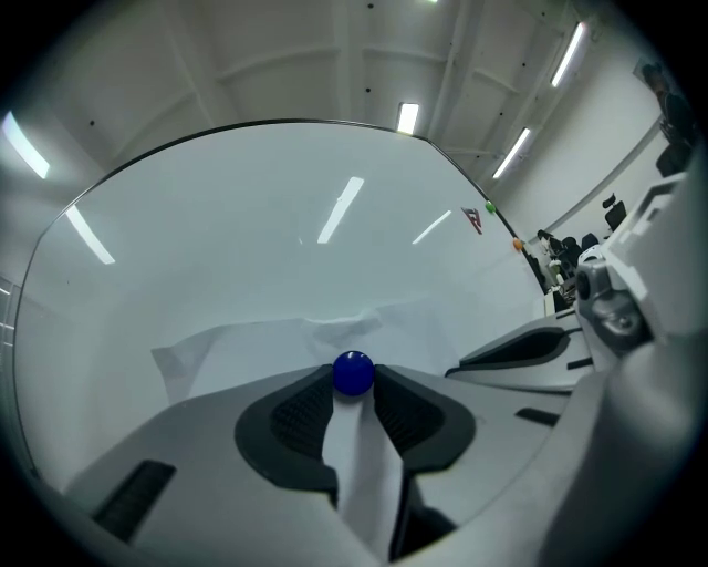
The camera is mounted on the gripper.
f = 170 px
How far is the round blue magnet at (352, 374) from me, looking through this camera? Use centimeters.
10.7 cm

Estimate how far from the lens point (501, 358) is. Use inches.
4.1 in

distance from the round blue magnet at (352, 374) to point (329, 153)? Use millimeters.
289 mm

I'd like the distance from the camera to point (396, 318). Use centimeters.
13.4 cm

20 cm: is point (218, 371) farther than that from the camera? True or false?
false

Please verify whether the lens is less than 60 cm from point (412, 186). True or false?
true

